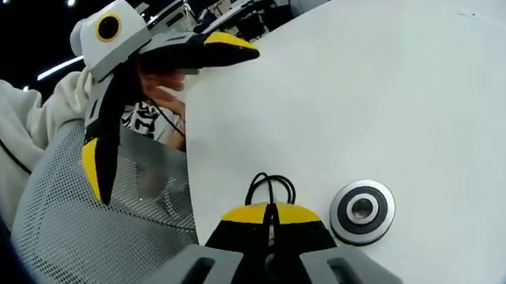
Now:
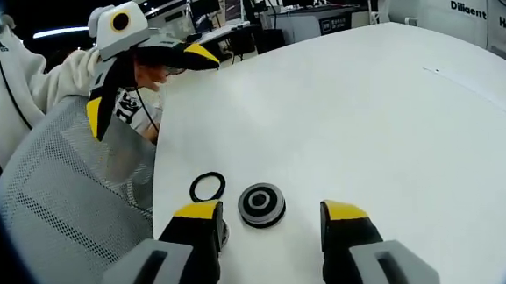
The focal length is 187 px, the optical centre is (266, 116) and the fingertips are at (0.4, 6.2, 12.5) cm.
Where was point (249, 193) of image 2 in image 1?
[345, 199]
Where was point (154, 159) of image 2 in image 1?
[187, 169]
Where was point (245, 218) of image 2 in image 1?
[341, 236]
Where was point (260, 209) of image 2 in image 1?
[366, 222]
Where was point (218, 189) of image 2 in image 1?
[288, 197]
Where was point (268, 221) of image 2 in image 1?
[376, 237]
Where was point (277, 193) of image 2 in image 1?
[385, 194]
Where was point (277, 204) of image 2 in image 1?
[388, 212]
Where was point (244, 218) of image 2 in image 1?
[339, 236]
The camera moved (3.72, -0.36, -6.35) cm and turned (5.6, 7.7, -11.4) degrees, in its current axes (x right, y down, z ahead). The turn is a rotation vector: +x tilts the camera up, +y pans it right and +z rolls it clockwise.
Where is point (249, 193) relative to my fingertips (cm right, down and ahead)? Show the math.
Match in image 1: (345, 199)
Lens distortion: too large to triangulate
Estimated depth: about 16.2 cm
Right of the camera: about -1.6 cm
Down from the camera: about 7.1 cm
Offset = (right, down, depth) - fingertips = (-1.6, 7.1, 16.2) - (0.4, 6.2, 12.5) = (-2.0, 0.9, 3.7) cm
Would the fingertips close on that exact spot? no
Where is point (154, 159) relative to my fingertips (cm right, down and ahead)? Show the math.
Match in image 1: (187, 169)
Lens distortion: too large to triangulate
Estimated depth: about 27.7 cm
Right of the camera: about -19.4 cm
Down from the camera: about 7.6 cm
Offset = (right, down, depth) - fingertips = (-19.4, 7.6, 27.7) - (0.4, 6.2, 12.5) = (-19.8, 1.4, 15.2) cm
Would the fingertips close on that exact spot? no
